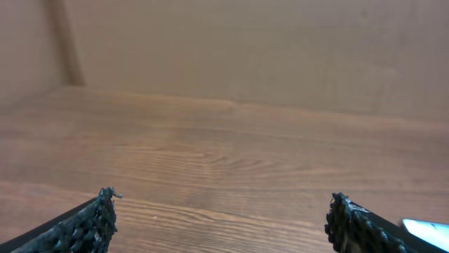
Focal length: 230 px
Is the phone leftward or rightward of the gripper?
Right
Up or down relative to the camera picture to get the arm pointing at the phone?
Down
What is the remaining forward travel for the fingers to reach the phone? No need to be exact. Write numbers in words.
Thirteen centimetres
